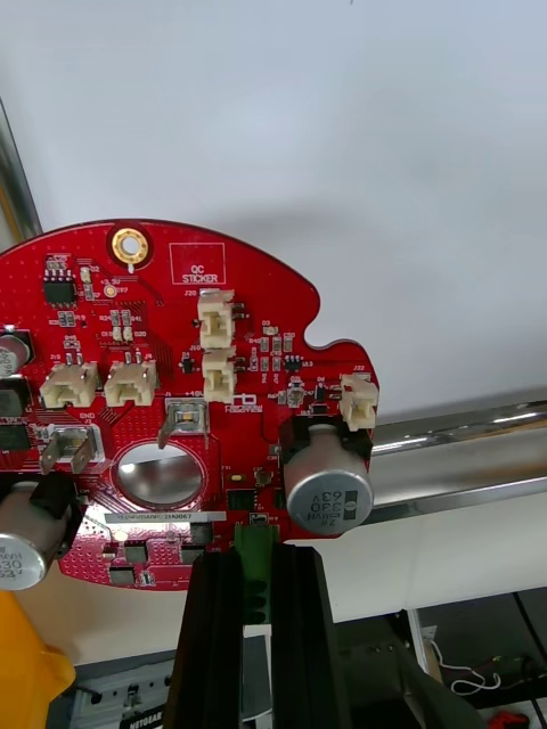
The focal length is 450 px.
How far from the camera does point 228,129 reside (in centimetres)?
13.0

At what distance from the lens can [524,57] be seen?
0.423 feet

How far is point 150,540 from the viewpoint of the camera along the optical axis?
115mm

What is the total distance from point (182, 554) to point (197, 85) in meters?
0.127

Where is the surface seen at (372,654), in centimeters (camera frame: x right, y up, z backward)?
(12.4, -34.0, -50.0)

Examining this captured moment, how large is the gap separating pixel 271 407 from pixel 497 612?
91.34 inches

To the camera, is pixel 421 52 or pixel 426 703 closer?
pixel 421 52

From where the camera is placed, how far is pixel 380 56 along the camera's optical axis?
125 millimetres

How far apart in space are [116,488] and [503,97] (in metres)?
0.157

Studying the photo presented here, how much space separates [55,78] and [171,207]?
4.4cm

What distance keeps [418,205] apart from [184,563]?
0.131 metres

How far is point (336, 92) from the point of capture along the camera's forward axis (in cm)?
12.8

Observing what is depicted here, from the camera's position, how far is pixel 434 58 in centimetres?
12.6

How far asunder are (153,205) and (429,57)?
0.298 feet

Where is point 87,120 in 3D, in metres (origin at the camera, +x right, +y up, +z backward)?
(-0.049, 0.065, -0.124)

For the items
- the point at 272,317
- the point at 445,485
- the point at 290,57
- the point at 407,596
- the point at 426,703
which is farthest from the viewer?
the point at 426,703

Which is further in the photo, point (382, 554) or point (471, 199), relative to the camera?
point (382, 554)

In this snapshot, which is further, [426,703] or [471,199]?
[426,703]

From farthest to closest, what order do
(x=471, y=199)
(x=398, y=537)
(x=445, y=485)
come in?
(x=398, y=537), (x=445, y=485), (x=471, y=199)

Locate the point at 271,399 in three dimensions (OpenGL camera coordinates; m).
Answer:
(0.002, -0.010, -0.100)

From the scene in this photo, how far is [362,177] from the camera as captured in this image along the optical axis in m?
0.142

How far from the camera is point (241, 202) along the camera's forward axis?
14.1cm

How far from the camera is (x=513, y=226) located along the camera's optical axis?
0.511 ft
